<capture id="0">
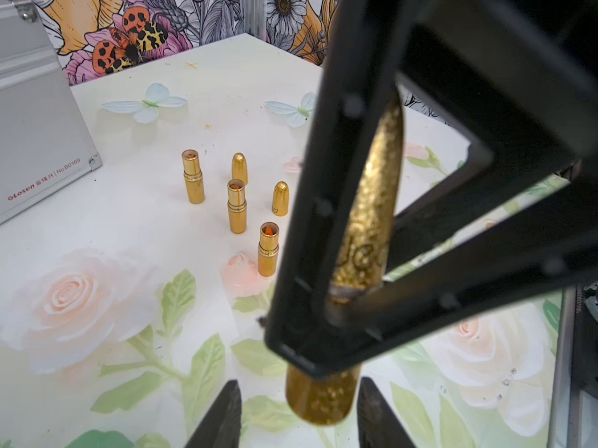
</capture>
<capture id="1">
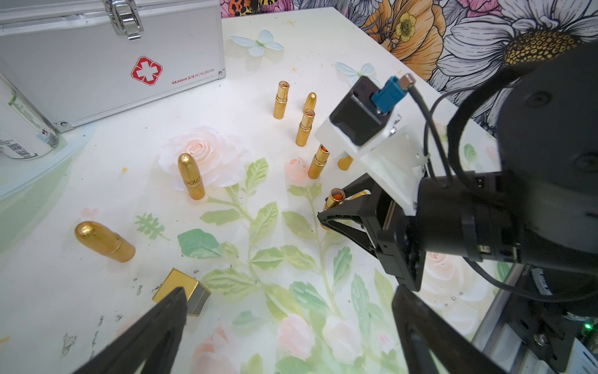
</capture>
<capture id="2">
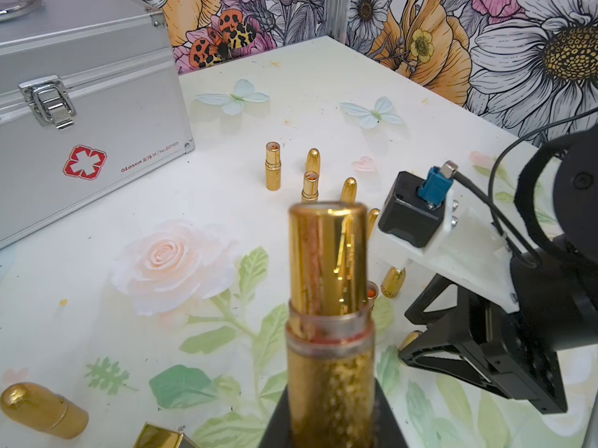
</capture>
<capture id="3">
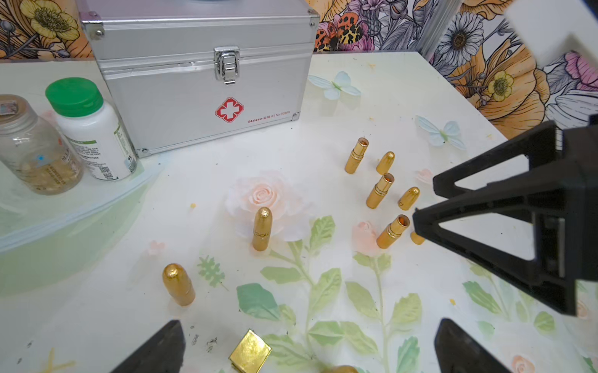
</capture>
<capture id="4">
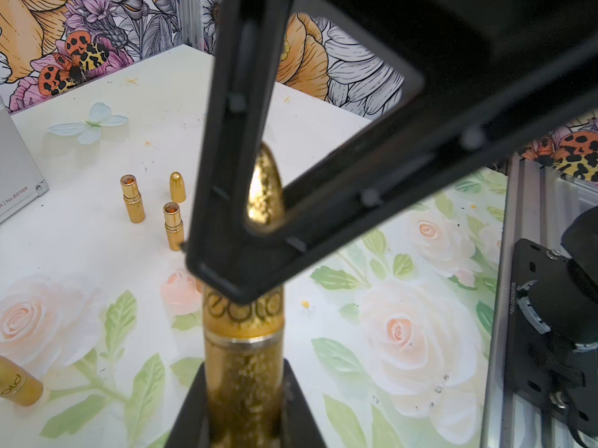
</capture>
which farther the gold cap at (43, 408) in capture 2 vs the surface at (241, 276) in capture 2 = The surface at (241, 276) in capture 2.
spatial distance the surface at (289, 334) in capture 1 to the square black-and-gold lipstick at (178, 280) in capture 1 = 13.0 centimeters.
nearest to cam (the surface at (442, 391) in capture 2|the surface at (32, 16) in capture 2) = The surface at (442, 391) in capture 2.
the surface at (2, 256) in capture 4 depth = 27.6 centimeters.
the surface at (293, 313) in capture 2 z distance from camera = 6.5 centimeters.
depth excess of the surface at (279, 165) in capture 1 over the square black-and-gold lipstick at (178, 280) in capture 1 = 16.6 centimeters.
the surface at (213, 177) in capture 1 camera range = 29.3 centimeters.
